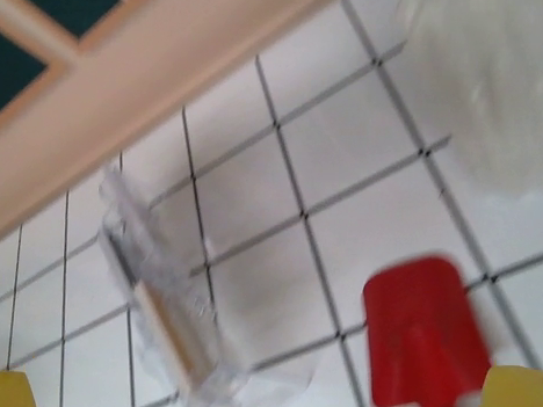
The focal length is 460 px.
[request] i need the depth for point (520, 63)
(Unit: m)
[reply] About 0.185 metres
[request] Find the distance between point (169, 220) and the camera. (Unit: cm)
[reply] About 44.9 centimetres
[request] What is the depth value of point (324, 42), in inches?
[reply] About 17.0 inches
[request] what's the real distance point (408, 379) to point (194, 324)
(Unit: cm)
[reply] About 12.6 centimetres
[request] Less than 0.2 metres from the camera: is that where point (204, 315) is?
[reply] No
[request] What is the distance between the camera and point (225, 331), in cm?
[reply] About 36.0 centimetres
